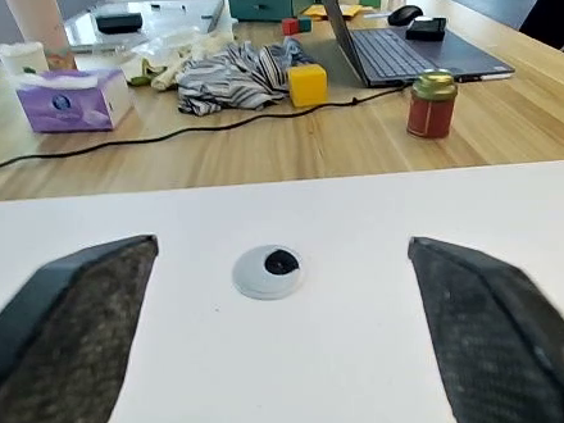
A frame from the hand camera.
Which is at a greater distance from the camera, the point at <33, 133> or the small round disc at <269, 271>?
the point at <33, 133>
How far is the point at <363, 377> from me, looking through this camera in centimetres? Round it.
around 24 centimetres
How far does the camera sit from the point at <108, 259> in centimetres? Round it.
around 7 centimetres
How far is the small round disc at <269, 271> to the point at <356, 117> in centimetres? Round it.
around 32 centimetres
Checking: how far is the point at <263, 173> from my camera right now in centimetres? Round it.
around 46 centimetres
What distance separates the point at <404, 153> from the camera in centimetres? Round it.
around 47 centimetres
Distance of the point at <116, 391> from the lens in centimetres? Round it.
around 8 centimetres
